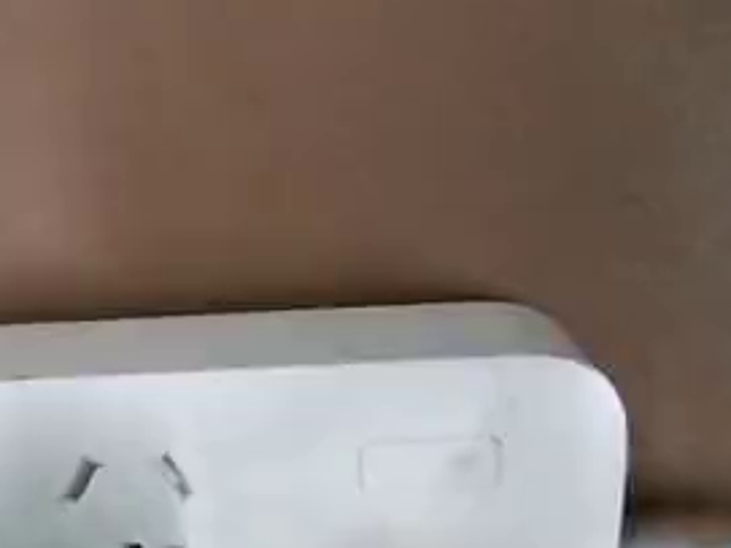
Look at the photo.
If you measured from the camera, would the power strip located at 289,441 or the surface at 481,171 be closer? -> The power strip located at 289,441.
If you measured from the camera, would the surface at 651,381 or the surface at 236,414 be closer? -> The surface at 236,414.
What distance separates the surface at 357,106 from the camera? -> 16.6 cm.
